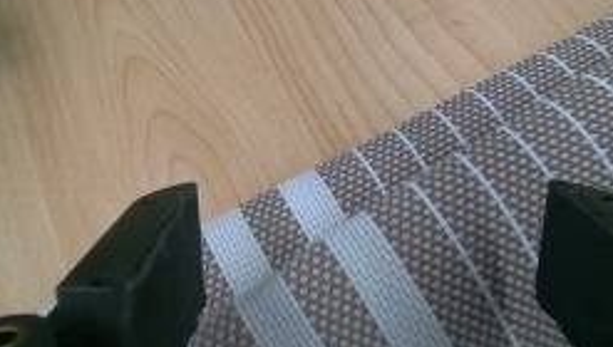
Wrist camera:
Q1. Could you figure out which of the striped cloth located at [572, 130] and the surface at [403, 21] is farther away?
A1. surface at [403, 21]

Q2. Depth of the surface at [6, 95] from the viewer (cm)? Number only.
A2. 21.1

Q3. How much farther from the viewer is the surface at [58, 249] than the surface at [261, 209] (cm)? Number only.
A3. 3.7

